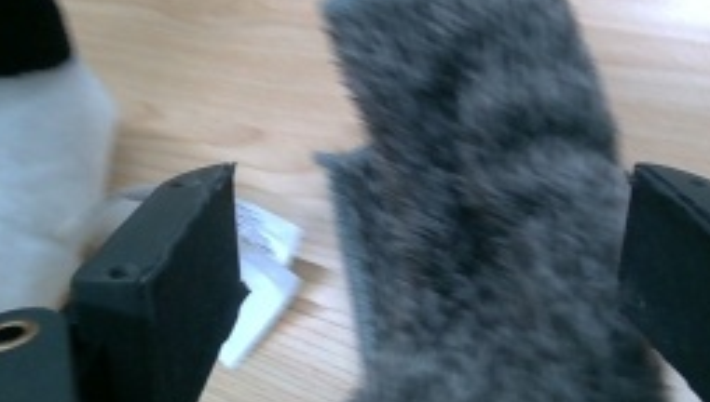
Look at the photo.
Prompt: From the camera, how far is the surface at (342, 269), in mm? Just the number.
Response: 186

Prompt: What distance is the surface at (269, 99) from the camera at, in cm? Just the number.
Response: 22.7

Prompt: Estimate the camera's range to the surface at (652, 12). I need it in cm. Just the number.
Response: 20.4

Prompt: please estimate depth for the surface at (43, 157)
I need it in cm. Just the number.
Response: 17.4

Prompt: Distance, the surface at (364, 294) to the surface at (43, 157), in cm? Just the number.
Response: 9.9

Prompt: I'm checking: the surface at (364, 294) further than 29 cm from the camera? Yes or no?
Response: No.

